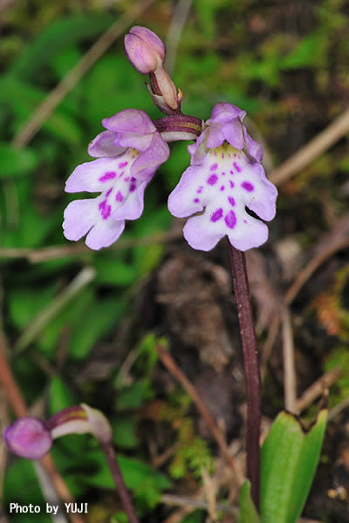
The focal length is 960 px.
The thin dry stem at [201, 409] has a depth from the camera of 12.9 cm.
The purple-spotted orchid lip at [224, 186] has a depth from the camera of 10.3 cm.
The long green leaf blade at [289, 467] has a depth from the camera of 11.4 cm.
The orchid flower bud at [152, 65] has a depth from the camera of 10.2 cm.
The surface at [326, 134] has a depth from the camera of 16.9 cm.
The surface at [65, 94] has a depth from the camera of 18.0 cm.
